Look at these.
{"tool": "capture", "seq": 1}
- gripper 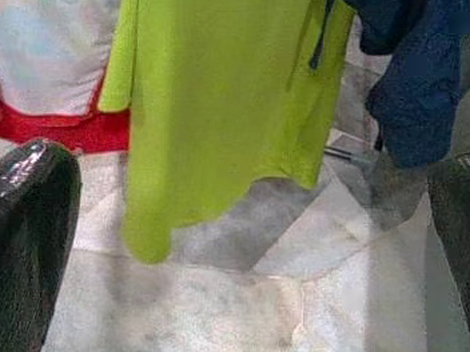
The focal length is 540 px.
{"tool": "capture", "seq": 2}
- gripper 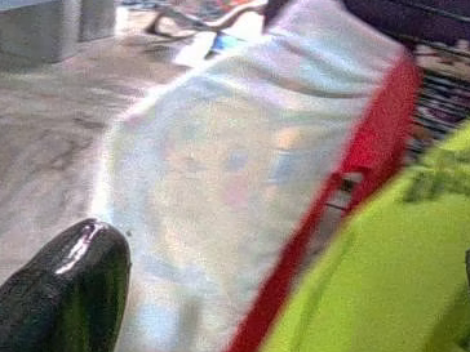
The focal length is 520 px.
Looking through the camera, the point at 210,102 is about 15.6 inches away.
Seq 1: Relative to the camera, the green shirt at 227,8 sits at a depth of 21.5 inches.
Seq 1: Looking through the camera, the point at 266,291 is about 36.6 inches away.
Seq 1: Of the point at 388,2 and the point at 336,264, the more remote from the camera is the point at 336,264.
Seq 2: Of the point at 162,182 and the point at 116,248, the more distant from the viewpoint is the point at 162,182.
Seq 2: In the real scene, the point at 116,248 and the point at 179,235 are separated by 13.2 inches, point to point.
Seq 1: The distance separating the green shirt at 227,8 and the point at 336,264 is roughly 22.9 inches.
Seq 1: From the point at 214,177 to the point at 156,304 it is 10.8 inches.
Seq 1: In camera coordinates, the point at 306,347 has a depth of 34.4 inches.
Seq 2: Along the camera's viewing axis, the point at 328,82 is 18.5 inches out.
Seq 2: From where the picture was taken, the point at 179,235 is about 16.7 inches away.
